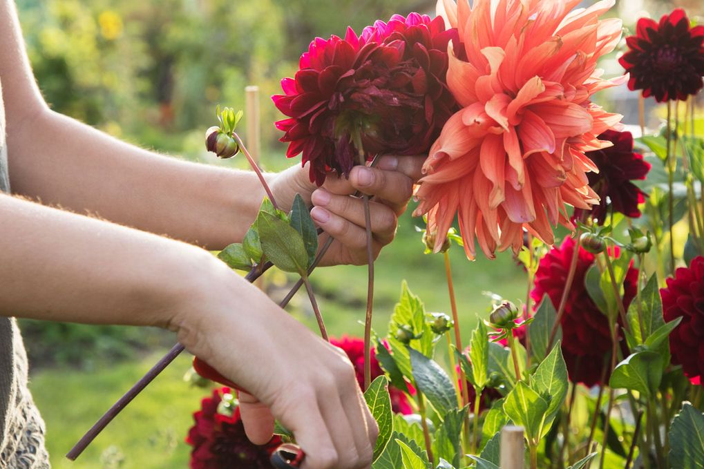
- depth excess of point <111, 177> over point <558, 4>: 28.4 centimeters
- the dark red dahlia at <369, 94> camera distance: 82.0 centimeters
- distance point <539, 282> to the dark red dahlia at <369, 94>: 37.0 centimeters
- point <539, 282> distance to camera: 112.0 centimeters
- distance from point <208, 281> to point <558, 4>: 30.8 centimeters
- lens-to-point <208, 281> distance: 74.7 centimeters
